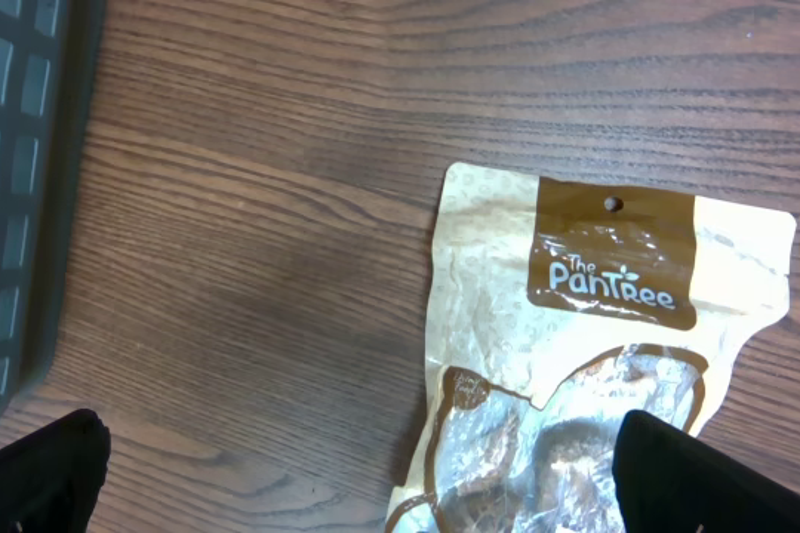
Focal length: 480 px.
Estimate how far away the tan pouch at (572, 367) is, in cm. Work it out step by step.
True size ≈ 13.9 cm
Edges: (426, 343), (725, 393)
Apparent size = sqrt((725 - 426)^2 + (393 - 343)^2) = 303 px
Depth = focal length * true size / apparent size = 480 * 13.9 / 303 = 22.0 cm
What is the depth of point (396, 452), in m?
0.26
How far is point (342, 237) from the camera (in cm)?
25.2
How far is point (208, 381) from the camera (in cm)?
27.2
